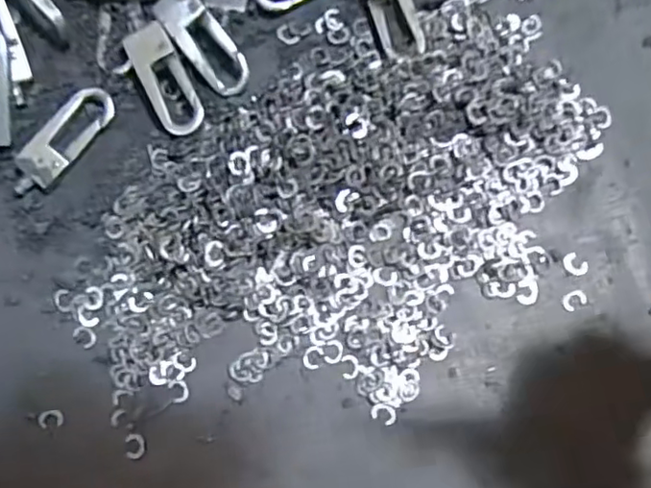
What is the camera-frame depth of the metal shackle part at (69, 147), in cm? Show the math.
Edges: (108, 92), (14, 191)
Physical span across the line of sight ~ 4.6 cm
Span in pixels = sqrt((108 - 14)**2 + (191 - 92)**2) = 137 px
Focal length ~ 610 px
Distance = focal length * physical span / span in pixels = 610 * 4.6 / 137 = 20.5 cm
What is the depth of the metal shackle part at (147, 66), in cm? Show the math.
Edges: (138, 29), (191, 134)
Physical span across the line of sight ~ 4.0 cm
Span in pixels = sqrt((191 - 138)**2 + (134 - 29)**2) = 118 px
Distance = focal length * physical span / span in pixels = 610 * 4.0 / 118 = 20.7 cm
